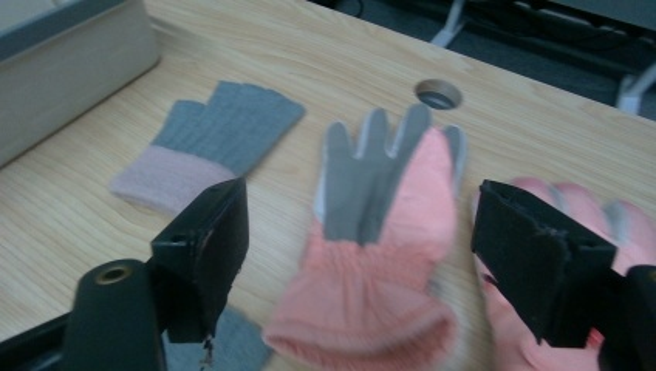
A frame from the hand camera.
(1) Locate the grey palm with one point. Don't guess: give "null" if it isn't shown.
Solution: <361, 200>
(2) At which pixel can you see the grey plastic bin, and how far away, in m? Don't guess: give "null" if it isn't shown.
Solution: <70, 53>, 0.271 metres
